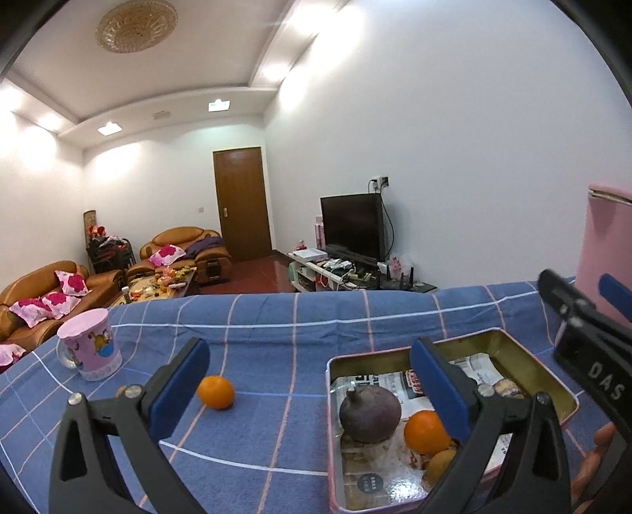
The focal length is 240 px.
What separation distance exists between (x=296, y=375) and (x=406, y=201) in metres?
1.41

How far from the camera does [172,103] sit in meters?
2.62

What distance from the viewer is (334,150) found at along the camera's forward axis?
6.670 feet

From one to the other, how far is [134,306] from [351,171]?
187.6 cm

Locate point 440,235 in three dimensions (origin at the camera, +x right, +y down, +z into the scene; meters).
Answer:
(0.734, -0.196, 1.195)

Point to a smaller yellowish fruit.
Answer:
[441,467]

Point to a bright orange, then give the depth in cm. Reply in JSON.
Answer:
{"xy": [427, 432], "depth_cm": 13.2}

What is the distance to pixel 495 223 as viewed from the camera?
85.3cm

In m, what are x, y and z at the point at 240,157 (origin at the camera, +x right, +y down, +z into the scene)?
(-1.248, -2.072, 3.996)

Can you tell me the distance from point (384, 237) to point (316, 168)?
125.3cm

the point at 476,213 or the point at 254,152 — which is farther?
the point at 254,152

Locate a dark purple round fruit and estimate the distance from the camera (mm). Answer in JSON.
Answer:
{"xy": [370, 414], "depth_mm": 151}

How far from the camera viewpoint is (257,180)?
4.22 m

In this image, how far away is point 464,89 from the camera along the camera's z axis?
0.75 metres

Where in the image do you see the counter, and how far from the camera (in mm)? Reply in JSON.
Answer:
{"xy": [277, 336], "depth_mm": 283}

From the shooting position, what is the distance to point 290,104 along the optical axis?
2.69m

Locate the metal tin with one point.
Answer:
[529,360]

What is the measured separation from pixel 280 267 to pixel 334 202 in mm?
2104

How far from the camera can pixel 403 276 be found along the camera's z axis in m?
1.31

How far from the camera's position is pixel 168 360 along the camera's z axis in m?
0.28

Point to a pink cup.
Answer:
(90, 343)

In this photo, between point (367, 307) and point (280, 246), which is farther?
point (280, 246)

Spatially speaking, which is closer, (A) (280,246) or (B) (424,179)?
(B) (424,179)
